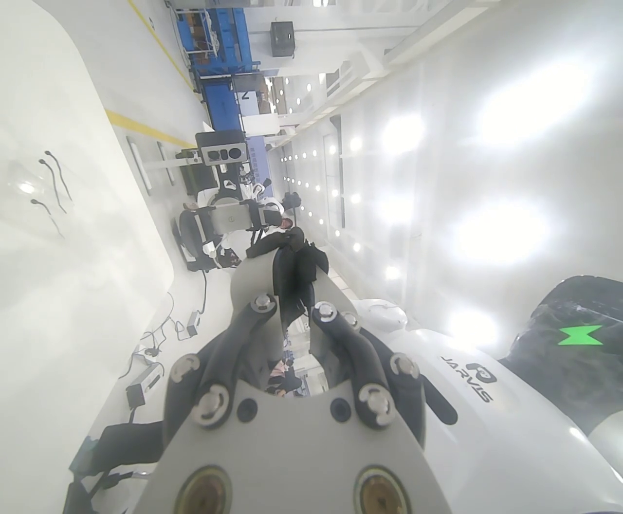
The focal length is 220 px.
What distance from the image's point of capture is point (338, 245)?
6.47 m

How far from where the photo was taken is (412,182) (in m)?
4.34

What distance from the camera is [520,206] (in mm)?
3023

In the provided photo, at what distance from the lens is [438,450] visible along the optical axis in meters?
0.26

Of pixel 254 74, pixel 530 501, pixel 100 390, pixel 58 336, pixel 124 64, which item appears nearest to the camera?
pixel 530 501

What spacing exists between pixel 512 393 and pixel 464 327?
14.719ft

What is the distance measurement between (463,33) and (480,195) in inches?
100.07

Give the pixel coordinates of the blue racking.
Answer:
[222, 103]

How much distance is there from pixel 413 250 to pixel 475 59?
10.227ft

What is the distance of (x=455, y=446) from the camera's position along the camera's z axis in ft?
0.84

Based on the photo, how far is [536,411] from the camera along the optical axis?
269mm

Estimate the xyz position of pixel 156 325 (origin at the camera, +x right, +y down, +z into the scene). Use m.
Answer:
(-1.126, 0.558, 1.713)

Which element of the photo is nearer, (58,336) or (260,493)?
(260,493)

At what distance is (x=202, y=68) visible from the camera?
4.99 metres

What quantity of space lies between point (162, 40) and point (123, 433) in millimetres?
4970

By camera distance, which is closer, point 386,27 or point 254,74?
point 386,27

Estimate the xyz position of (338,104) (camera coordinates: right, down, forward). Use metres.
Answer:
(1.066, -4.072, 5.862)

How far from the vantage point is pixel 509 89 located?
298.1 cm
